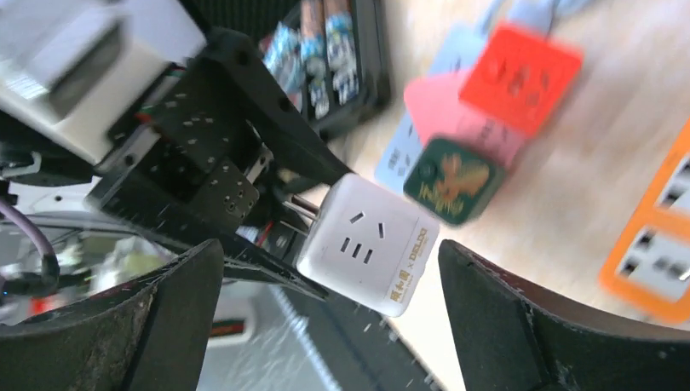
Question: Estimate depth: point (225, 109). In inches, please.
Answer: 7.7 in.

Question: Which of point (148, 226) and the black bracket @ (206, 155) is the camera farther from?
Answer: The black bracket @ (206, 155).

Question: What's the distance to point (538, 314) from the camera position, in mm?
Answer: 77 mm.

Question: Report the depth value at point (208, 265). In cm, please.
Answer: 12.7 cm.

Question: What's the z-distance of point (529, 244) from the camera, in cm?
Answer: 31.3 cm.

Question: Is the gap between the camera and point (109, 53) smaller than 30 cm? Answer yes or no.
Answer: Yes.

